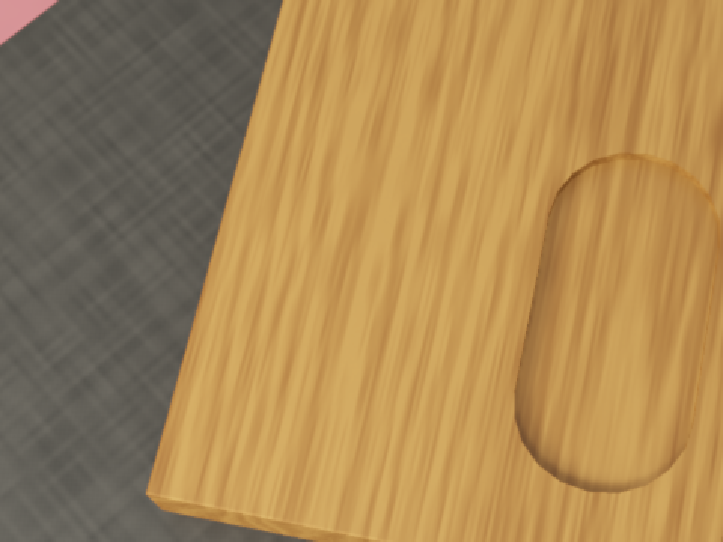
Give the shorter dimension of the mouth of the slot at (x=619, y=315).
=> 1.7 inches
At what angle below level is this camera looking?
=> 68 deg
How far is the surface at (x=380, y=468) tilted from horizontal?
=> 0 deg
